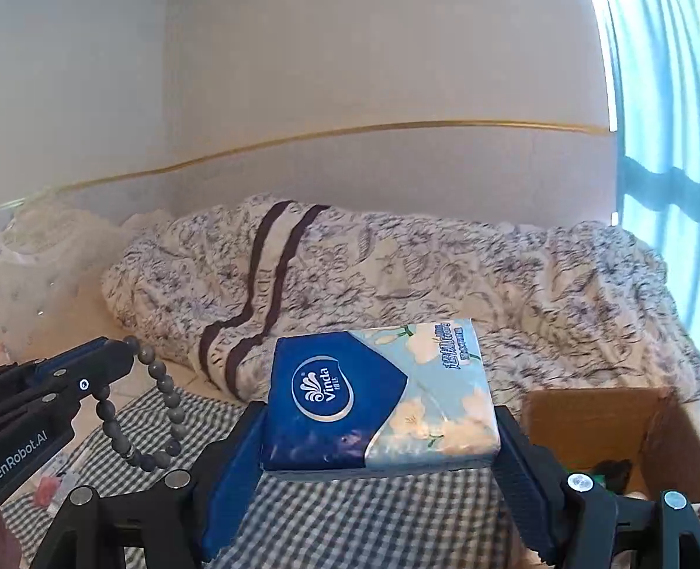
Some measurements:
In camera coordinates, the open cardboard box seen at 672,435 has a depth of 28.8 cm.
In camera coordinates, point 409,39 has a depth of 111.4 cm.
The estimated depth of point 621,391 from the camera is 34.6 cm.
